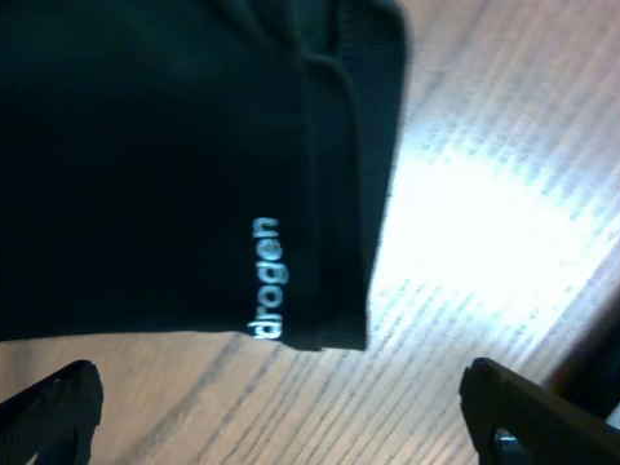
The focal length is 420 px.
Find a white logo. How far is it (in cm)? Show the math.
Location: (273, 273)
Edge pixels: (266, 339), (272, 219)
Apparent span = sqrt((272 - 266)**2 + (339 - 219)**2) = 120 px
Physical span ~ 3.7 cm
Distance = focal length * physical span / apparent span = 420 * 3.7 / 120 = 12.9 cm
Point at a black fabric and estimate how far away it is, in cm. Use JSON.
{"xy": [132, 147], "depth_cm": 11.8}
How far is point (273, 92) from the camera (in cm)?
11.6
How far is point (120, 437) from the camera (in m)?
0.153
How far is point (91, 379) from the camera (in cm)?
9.0
